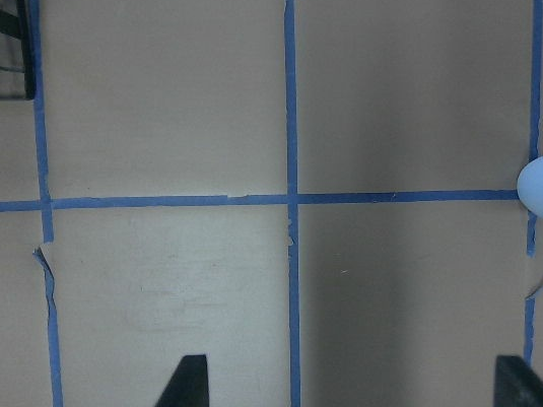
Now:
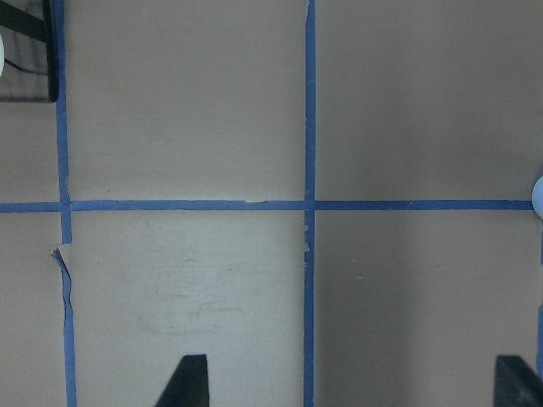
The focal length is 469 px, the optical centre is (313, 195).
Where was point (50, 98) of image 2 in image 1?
[27, 96]
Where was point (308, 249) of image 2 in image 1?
[291, 243]
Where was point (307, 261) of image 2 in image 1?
[291, 255]
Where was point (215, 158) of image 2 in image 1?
[196, 153]
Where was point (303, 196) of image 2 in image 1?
[286, 189]
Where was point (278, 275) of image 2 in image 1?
[262, 270]
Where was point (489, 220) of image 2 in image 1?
[474, 211]
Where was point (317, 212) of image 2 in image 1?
[300, 206]
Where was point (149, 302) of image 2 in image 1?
[133, 300]
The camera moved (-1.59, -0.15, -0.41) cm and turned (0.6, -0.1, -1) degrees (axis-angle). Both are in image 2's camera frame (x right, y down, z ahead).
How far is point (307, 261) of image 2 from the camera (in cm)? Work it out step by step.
Same point in image 1: (291, 255)
Lens distortion: small
Corrected for the turn = (291, 255) rotated by (-0.6, 0.1, 1) degrees = (291, 260)
Shift in x = 291 − 307 = -16 px
Pixels from centre = 291 − 313 = -22 px
Depth = (focal length × move right − pixels from centre × move ahead) / shift = (469 × (-1.59) − (-22) × (-0.41)) / (-16) = (-745.71 − 9.02) / (-16) = -754.73 / (-16) = 47.2 cm
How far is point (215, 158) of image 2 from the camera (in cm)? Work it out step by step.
Same point in image 1: (196, 153)
Lens distortion: small
Corrected for the turn = (196, 153) rotated by (-0.6, 0.1, 1) degrees = (198, 156)
Shift in x = 198 − 215 = -17 px
Pixels from centre = 198 − 313 = -115 px
Depth = (focal length × move right − pixels from centre × move ahead) / shift = (469 × (-1.59) − (-115) × (-0.41)) / (-17) = (-745.71 − 47.15) / (-17) = -792.86 / (-17) = 46.6 cm
